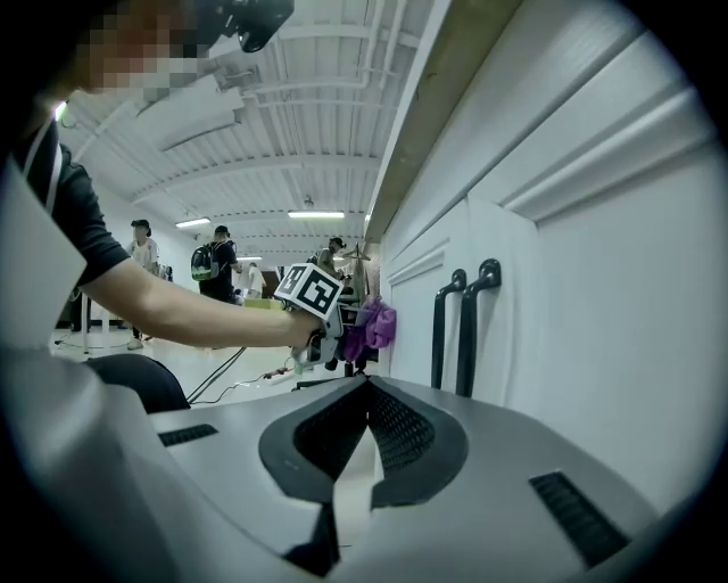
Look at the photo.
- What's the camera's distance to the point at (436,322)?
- 13.4 centimetres, roughly.
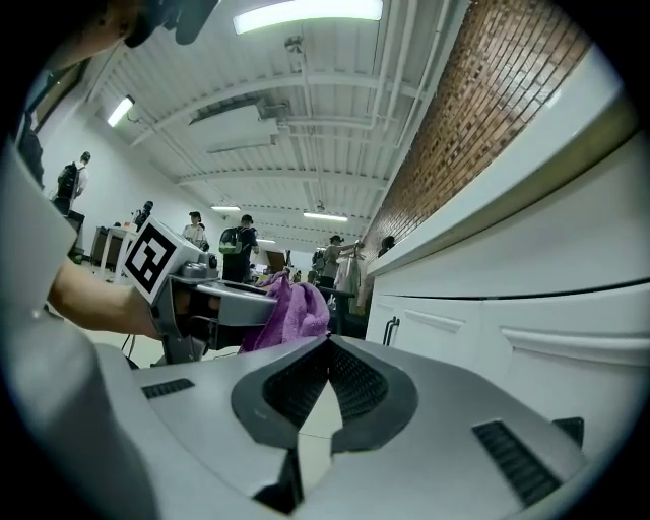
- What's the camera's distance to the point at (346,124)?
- 156.1 centimetres, roughly.
